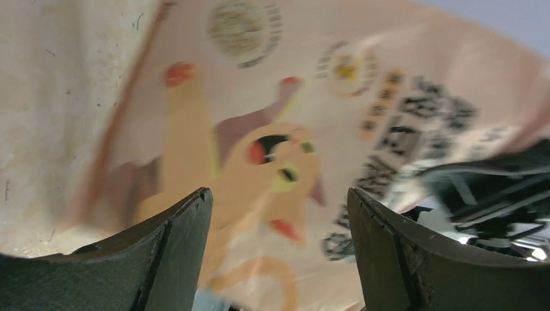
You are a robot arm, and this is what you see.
ok so point (96, 34) and point (418, 267), which one is further away from the camera in this shot
Reply in plain English.
Answer: Point (96, 34) is more distant.
Estimate depth: point (468, 183). Give it in millimetres. Reply in plain English.
Answer: Roughly 237 mm.
As seen in the photo, which lies farther from the camera: point (263, 224) or point (428, 257)? Reply in plain English.
Answer: That's point (263, 224).
how about point (235, 236), is it farther than 130 mm from the camera
Answer yes or no.
Answer: Yes.
What's the spatial distance between point (263, 224) and point (468, 183)? Give it in millimetres. Reply in plain English.
Answer: Straight line: 174 mm.
Range to point (258, 210)? Give it in millimetres. Reply in plain English.
Answer: 238 mm from the camera.
